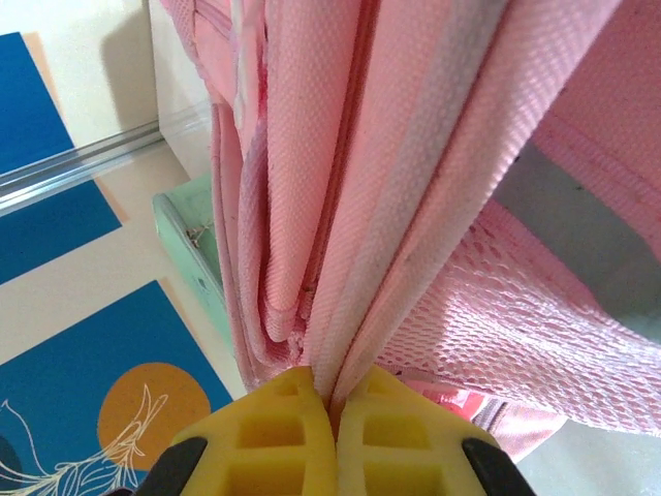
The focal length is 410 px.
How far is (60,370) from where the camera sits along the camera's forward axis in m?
0.608

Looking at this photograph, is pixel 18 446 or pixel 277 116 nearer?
pixel 277 116

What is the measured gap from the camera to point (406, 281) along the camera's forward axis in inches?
2.56

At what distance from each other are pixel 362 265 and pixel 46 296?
0.722 meters

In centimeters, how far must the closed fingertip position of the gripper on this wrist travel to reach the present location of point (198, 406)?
64.2

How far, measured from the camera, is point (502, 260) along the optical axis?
83 mm

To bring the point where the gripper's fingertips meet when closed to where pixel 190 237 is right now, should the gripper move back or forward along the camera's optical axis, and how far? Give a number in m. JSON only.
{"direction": "forward", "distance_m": 0.401}

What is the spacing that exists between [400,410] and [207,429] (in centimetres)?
3.3

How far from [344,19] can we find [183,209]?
0.482 metres

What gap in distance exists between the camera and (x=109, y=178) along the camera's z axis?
709 millimetres

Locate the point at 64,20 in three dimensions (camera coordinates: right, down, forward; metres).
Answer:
(-0.297, -0.256, 0.454)

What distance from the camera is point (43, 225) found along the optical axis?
2.147 feet

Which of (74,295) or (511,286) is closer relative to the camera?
(511,286)

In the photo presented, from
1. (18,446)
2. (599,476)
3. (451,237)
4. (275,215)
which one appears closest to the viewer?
(451,237)

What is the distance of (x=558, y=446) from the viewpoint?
10.60 inches

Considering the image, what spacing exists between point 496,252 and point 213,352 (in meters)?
0.668

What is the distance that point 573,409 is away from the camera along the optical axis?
0.100 m

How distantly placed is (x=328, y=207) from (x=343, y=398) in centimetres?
3.6

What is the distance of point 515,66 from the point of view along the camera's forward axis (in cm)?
4.9

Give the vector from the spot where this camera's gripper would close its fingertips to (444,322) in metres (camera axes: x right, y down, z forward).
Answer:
(0.026, -0.016, 0.001)

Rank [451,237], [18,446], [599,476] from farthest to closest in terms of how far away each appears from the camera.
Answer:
[18,446], [599,476], [451,237]

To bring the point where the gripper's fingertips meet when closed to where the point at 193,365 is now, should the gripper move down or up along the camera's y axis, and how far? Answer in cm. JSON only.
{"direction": "down", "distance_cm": 16.3}

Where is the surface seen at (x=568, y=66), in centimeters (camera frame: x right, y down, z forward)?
(2.9, -2.2, 4.9)

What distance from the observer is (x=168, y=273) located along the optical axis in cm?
69.8

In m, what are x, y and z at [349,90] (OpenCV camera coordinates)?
(0.004, -0.025, 0.066)

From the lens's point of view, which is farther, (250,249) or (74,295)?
(74,295)

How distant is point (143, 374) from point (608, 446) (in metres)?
0.621
